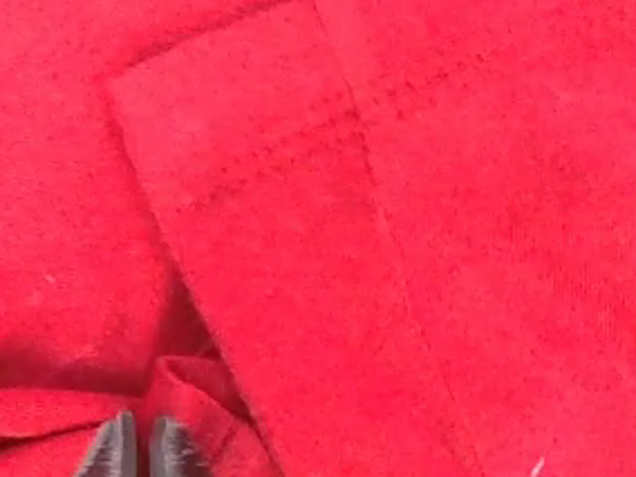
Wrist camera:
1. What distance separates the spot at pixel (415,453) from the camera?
15.7 centimeters from the camera.
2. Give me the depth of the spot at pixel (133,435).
The camera is 13.5 centimeters from the spot at pixel (133,435).
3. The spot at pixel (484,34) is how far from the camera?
Estimated at 15.9 centimeters.
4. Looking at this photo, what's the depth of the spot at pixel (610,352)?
I'd estimate 16.6 centimeters.
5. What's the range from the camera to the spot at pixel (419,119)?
15.6 centimeters from the camera.
